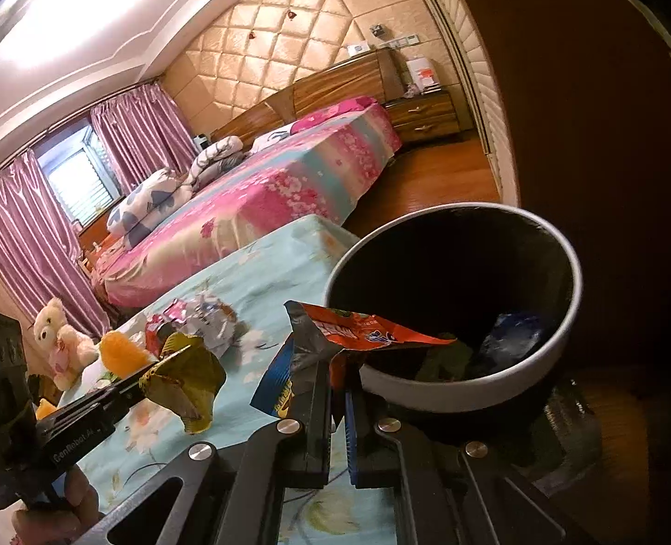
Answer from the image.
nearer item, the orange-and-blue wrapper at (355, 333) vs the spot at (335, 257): The orange-and-blue wrapper at (355, 333)
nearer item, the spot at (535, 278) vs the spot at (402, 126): The spot at (535, 278)
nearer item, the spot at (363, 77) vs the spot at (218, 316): The spot at (218, 316)
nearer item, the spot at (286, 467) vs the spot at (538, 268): The spot at (286, 467)
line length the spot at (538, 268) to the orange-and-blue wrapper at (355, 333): 16.8 centimeters
